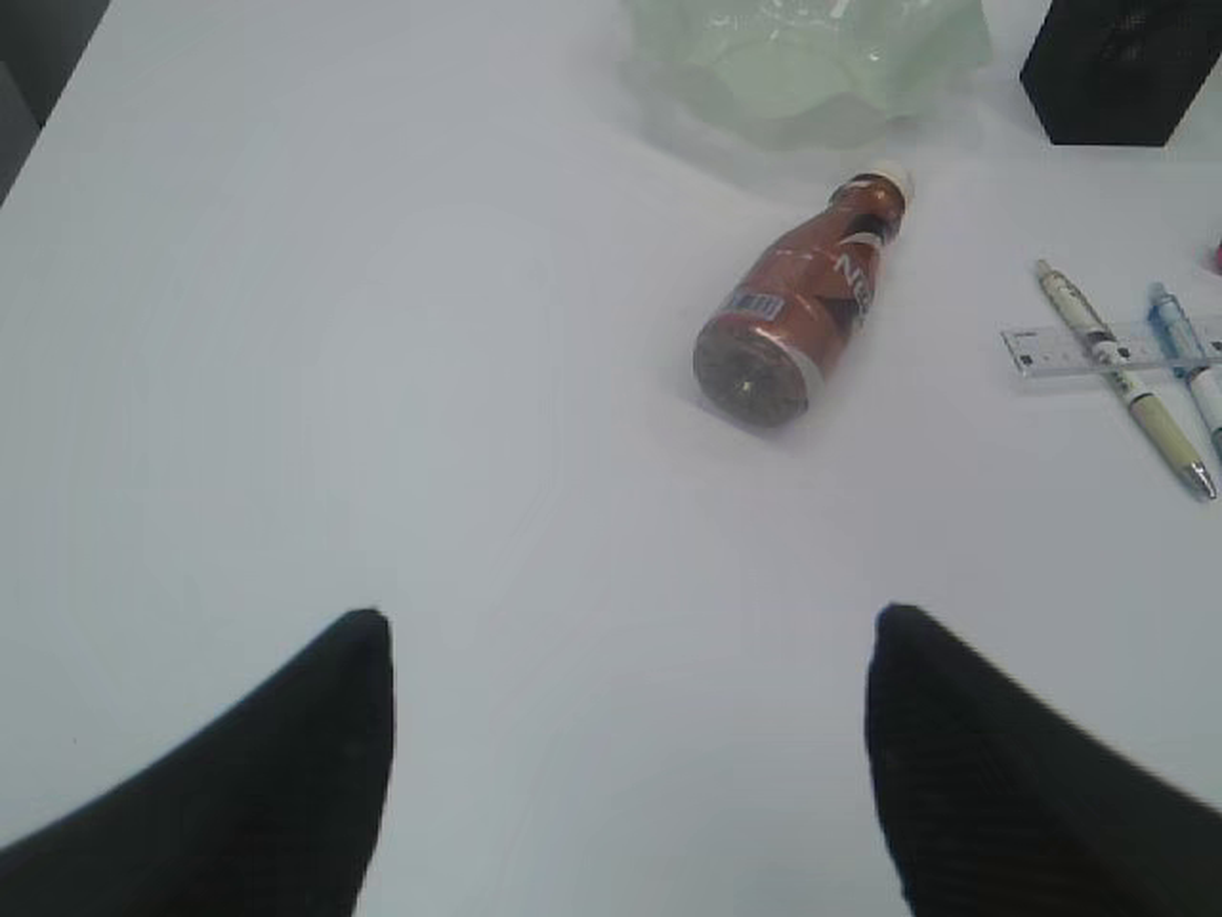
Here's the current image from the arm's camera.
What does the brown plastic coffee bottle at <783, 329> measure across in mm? 51 millimeters
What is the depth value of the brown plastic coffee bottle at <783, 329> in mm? 386 millimeters
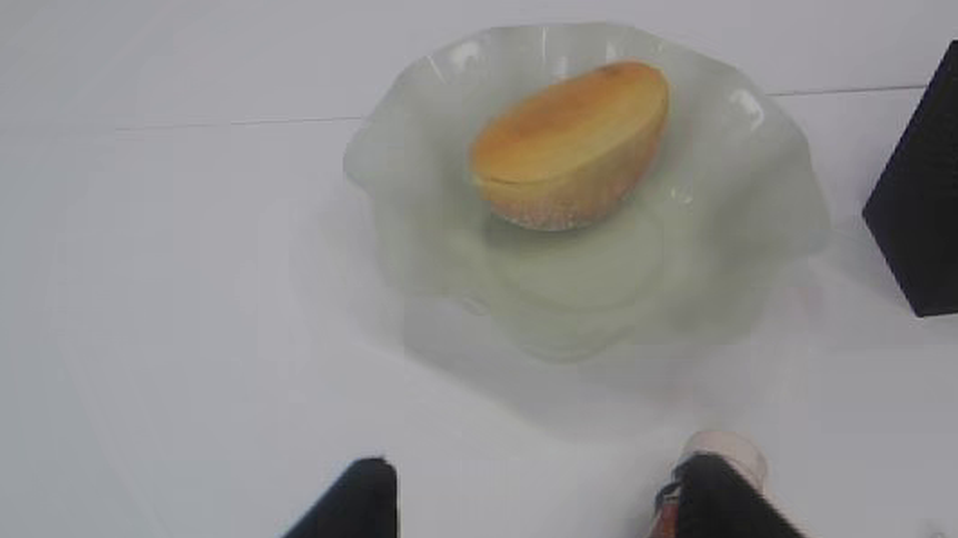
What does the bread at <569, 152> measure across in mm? 65 millimeters
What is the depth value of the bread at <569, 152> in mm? 402 millimeters
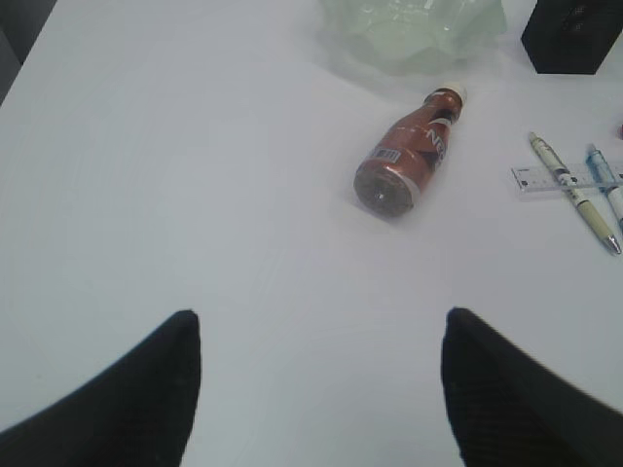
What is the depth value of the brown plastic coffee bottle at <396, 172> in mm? 383 millimeters
